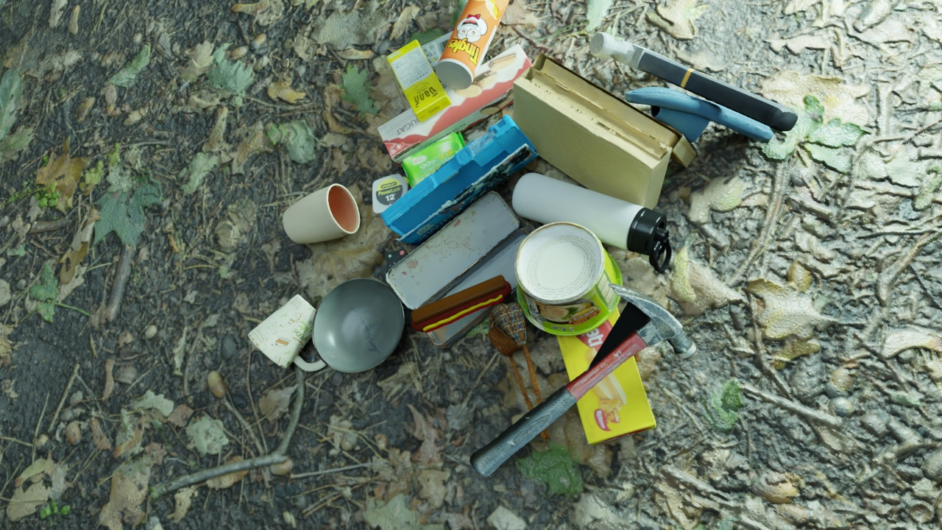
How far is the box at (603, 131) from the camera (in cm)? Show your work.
Opposite edges: (512, 90), (664, 178)
True size parallel to the image plane ≈ 25.6 cm
Apparent size = √((664 − 512)² + (178 − 90)²) = 176 px
Focal length ≈ 680 px
Distance from the camera = focal length × true size ÷ apparent size = 680 × 25.6 ÷ 176 = 98.9 cm
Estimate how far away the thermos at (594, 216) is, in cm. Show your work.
Opposite edges: (514, 186), (671, 249)
True size parallel to the image plane ≈ 24.6 cm
Apparent size = √((671 − 514)² + (249 − 186)²) = 169 px
Distance from the camera = focal length × true size ÷ apparent size = 680 × 24.6 ÷ 169 = 99.0 cm
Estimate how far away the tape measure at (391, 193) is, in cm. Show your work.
Opposite edges: (372, 207), (406, 180)
True size parallel to the image plane ≈ 7.2 cm
Apparent size = √((406 − 372)² + (207 − 180)²) = 43 px
Distance from the camera = focal length × true size ÷ apparent size = 680 × 7.2 ÷ 43 = 113.9 cm
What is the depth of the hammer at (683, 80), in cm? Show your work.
Opposite edges: (591, 40), (796, 123)
True size parallel to the image plane ≈ 30.1 cm
Apparent size = √((796 − 591)² + (123 − 40)²) = 221 px
Distance from the camera = focal length × true size ÷ apparent size = 680 × 30.1 ÷ 221 = 92.6 cm
